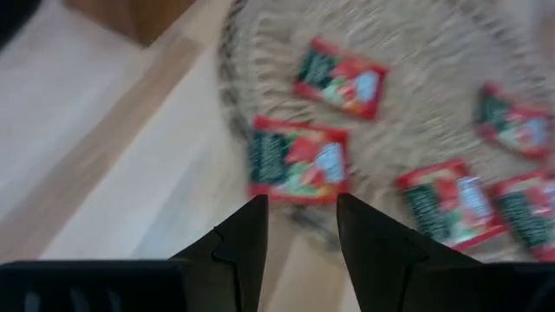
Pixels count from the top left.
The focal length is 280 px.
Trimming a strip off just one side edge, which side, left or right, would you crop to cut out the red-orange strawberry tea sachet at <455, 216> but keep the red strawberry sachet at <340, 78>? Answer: Right.
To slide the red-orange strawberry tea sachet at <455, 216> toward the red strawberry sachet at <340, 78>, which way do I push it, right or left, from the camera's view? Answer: Left.
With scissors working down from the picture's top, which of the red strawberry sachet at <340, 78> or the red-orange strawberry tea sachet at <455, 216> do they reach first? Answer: The red strawberry sachet.
